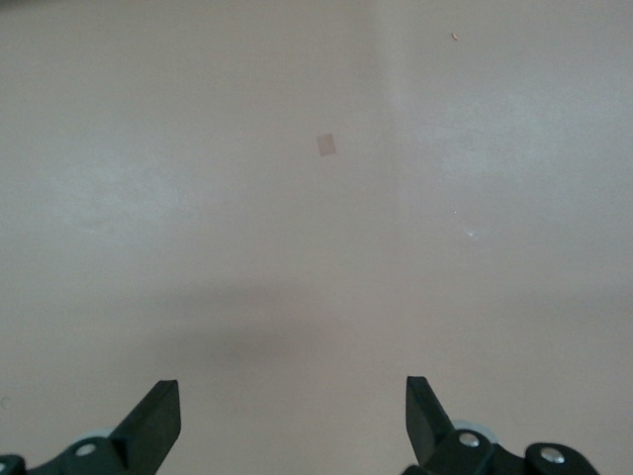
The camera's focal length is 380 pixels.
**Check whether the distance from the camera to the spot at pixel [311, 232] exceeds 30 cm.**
Yep

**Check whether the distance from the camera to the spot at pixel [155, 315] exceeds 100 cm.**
Nope

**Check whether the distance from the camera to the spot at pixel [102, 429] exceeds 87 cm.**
Nope

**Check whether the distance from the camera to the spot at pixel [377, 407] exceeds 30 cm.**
Yep

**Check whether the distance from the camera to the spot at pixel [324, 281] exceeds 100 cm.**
Nope

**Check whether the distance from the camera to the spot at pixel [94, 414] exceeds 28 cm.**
Yep

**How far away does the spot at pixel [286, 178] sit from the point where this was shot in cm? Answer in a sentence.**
Measured from the camera, the spot at pixel [286, 178] is 57 cm away.

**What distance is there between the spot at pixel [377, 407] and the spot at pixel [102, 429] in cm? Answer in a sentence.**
The direct distance between the spot at pixel [377, 407] and the spot at pixel [102, 429] works out to 46 cm.

